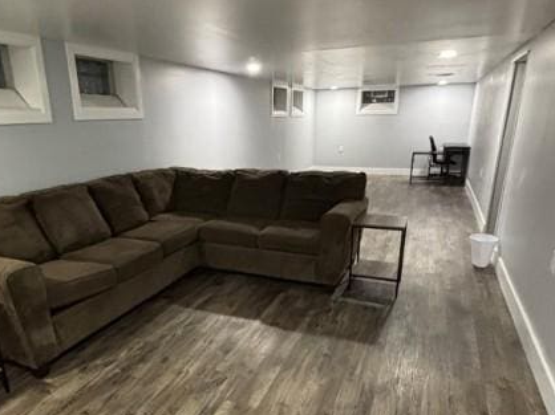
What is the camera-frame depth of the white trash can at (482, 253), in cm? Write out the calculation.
Edge pixels: (483, 233), (483, 269)
Physical span across the line of sight ≈ 34.9 cm
Span in pixels = 269 - 233 = 36 px
Focal length ≈ 410 px
Distance from the camera = focal length · physical span / span in pixels = 410 · 34.9 / 36 = 397.5 cm
